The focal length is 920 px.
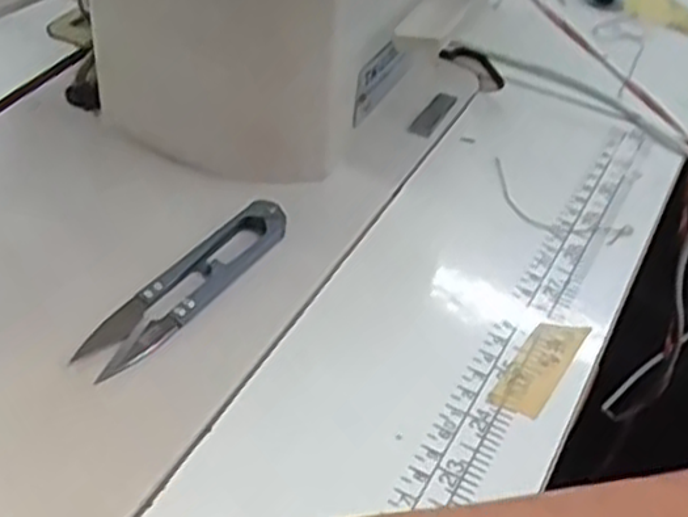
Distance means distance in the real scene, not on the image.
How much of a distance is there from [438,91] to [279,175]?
4.73 inches

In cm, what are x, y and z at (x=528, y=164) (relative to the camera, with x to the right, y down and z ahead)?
(8.5, -4.3, 42.1)

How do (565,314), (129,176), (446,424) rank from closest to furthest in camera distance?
(446,424), (565,314), (129,176)

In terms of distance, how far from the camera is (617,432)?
22.10 inches

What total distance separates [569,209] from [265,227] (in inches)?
5.36

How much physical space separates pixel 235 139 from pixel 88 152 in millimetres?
76

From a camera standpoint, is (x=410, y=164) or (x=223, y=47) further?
(x=410, y=164)

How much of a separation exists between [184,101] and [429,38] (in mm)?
105

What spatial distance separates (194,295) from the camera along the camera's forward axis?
0.345 meters

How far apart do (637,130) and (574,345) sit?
159 mm

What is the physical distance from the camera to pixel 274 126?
1.243ft

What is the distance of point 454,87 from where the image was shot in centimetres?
47.4

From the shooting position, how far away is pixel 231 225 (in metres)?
0.374

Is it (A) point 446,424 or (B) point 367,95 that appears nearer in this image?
(A) point 446,424

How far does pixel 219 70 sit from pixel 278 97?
1.00 inches

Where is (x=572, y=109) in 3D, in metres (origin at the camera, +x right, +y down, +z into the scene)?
(0.118, -0.077, 0.473)

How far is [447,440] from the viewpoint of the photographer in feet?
1.021

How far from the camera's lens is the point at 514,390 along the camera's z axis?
0.329 m

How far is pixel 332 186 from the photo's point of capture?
1.329ft

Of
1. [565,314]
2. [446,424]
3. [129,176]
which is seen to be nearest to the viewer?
[446,424]

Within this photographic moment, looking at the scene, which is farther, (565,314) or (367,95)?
(367,95)

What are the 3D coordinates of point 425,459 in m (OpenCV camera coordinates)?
(0.027, 0.067, 0.305)

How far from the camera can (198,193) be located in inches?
15.46
